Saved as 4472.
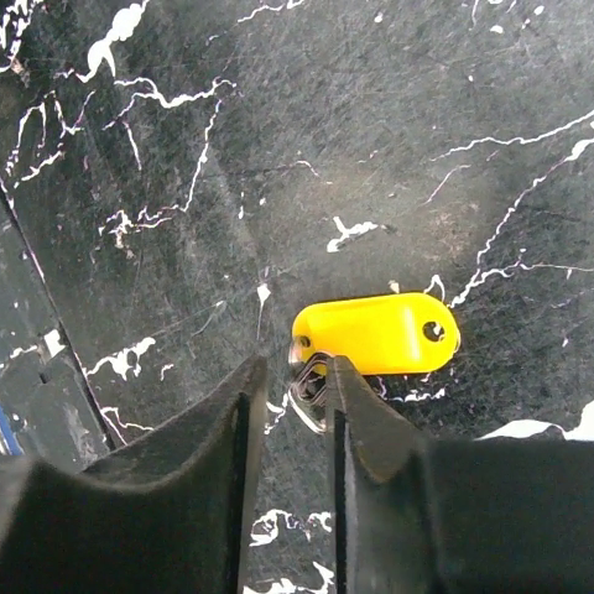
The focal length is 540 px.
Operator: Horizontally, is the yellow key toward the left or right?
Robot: right
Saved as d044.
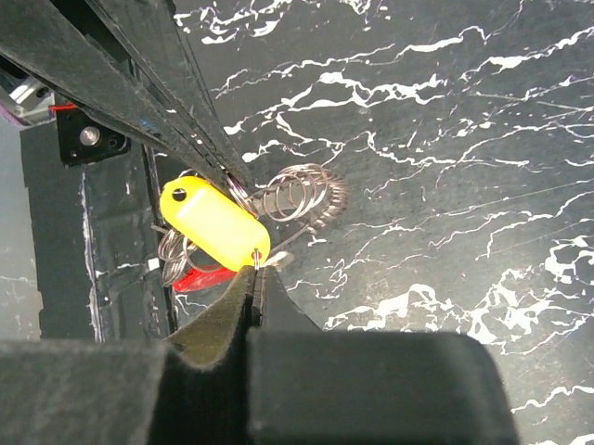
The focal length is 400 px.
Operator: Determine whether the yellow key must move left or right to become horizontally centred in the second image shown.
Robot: right
